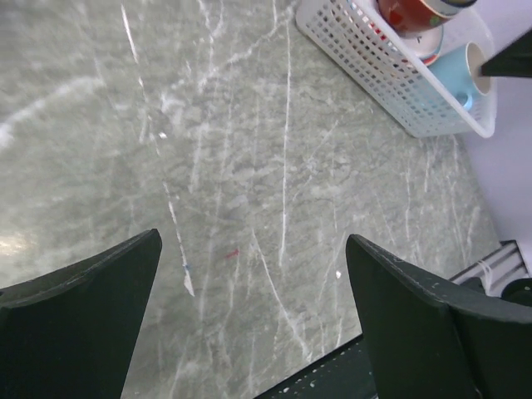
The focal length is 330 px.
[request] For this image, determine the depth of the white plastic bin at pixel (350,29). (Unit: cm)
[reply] Roughly 40.7 centimeters from the viewpoint.
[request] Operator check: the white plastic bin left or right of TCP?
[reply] I'd say right.
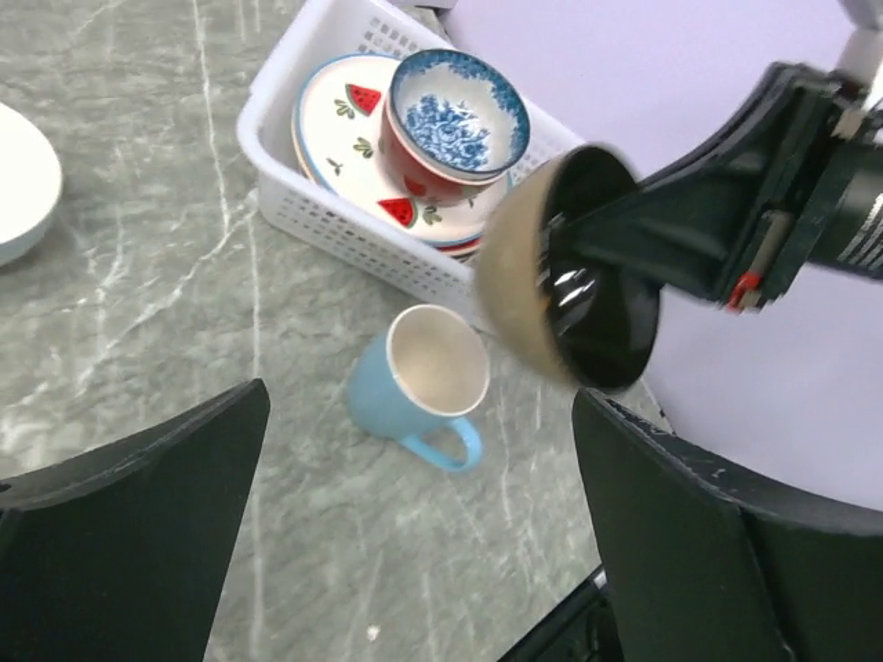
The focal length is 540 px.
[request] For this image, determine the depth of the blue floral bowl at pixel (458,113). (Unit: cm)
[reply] Roughly 47.4 centimeters from the viewpoint.
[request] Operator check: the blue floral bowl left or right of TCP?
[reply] I'd say right.
